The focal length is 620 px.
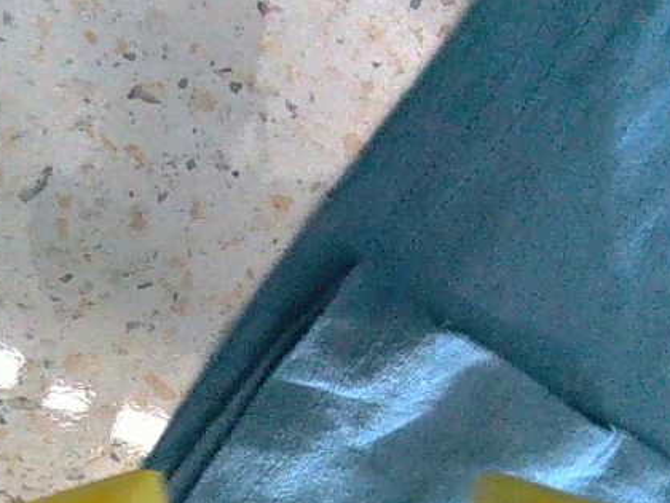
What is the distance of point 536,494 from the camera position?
8.2cm

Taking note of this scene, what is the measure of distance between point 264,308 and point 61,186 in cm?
4.4

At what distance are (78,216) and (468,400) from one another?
0.091 m

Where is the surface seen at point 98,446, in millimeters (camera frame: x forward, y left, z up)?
(122, 48, -40)

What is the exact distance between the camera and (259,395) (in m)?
0.128

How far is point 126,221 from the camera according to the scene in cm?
11.1

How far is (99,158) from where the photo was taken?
0.352 ft

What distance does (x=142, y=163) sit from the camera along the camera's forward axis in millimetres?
109

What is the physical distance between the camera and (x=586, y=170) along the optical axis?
131mm

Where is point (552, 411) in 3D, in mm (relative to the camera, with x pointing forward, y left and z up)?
(147, -51, -38)

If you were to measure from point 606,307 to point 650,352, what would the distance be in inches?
0.74

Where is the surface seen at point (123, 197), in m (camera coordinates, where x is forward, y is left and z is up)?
(0.110, 0.038, 0.010)

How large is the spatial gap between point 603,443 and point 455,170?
82mm

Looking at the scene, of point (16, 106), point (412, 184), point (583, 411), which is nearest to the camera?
point (16, 106)

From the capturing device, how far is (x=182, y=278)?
11.7cm

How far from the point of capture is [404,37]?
11.4 centimetres

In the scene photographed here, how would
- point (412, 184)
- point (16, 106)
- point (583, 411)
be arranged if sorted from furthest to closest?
point (583, 411), point (412, 184), point (16, 106)

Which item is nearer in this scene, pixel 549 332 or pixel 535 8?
pixel 535 8

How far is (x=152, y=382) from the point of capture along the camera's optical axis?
121mm

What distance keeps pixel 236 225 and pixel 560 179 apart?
0.219 feet

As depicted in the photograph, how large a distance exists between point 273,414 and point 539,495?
6.3cm

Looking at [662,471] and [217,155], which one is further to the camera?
[662,471]

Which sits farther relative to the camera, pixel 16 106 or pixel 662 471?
pixel 662 471
